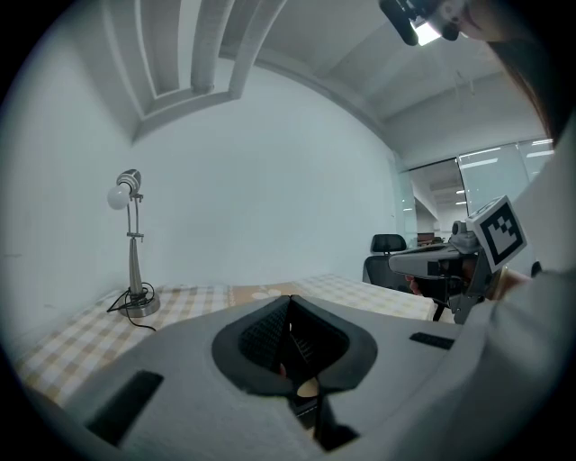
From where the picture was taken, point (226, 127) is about 593 millimeters away.
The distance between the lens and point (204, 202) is 553 millimeters.
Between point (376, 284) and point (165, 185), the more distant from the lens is point (376, 284).
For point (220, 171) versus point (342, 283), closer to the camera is point (220, 171).
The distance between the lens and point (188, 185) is 519 millimeters.
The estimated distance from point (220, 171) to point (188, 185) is 166 millimeters.
